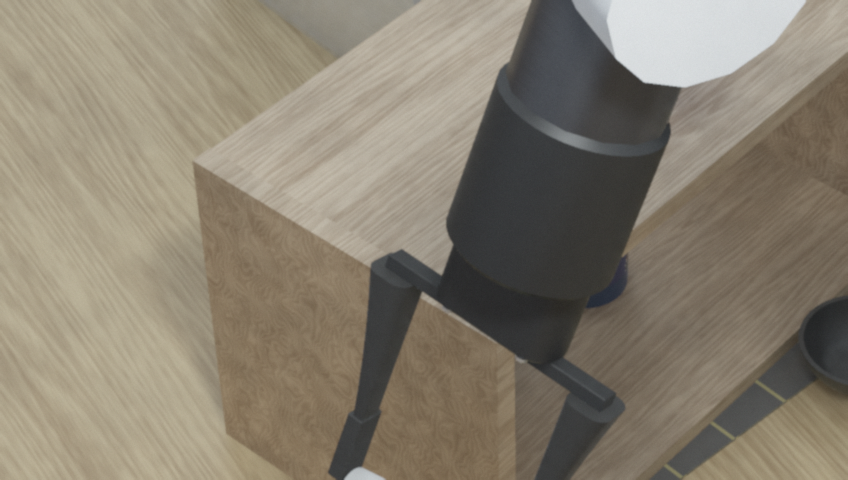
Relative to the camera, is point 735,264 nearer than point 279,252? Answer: No.
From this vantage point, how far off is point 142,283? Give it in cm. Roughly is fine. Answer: About 161 centimetres.
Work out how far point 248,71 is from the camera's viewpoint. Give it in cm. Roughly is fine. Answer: About 177 centimetres.
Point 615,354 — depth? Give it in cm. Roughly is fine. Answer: About 153 centimetres.
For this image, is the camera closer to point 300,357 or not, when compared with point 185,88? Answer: Yes.
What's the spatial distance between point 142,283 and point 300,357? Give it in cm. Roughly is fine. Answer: About 24 centimetres.
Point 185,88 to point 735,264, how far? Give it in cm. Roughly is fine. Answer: About 42 centimetres.
